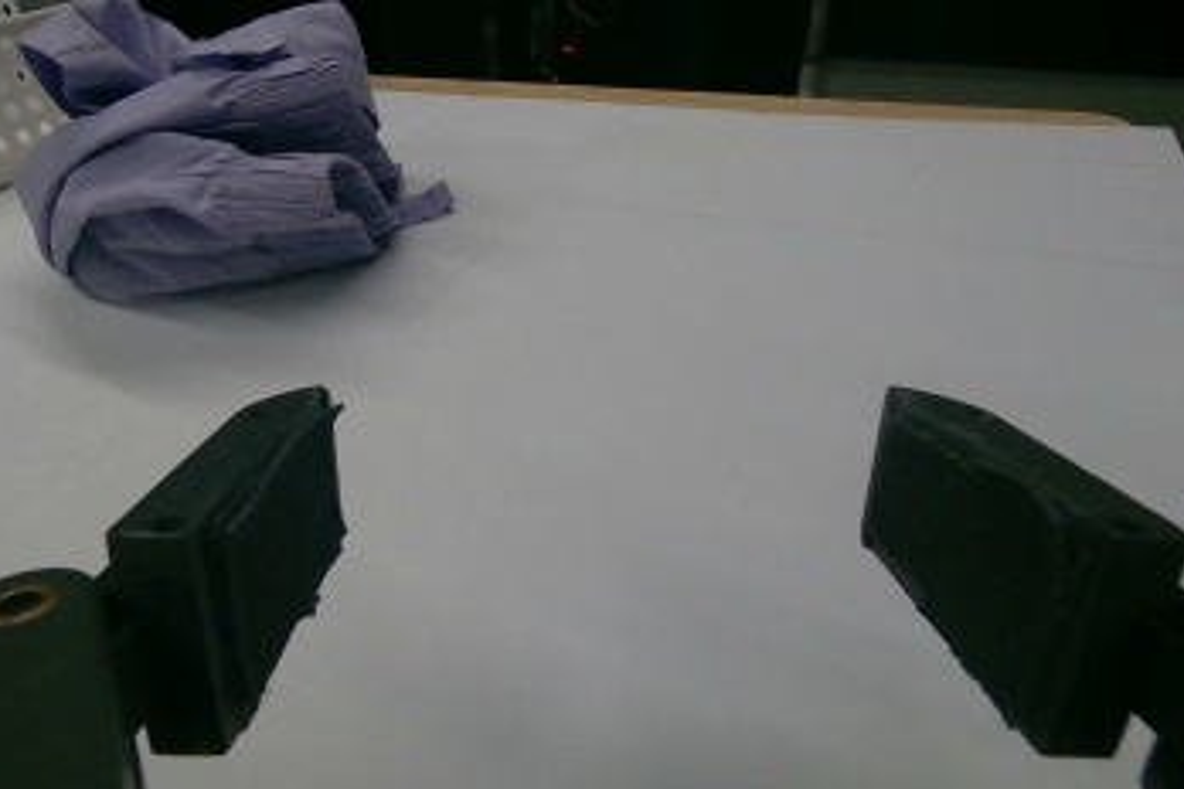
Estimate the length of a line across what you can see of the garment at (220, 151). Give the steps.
Real size: about 14.6 cm
Opposite edges: (35, 151), (386, 151)
Size in the image = 386 - 35 = 351 px
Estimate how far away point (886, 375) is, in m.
0.235
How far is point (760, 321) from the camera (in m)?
0.265
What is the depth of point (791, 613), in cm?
16.8
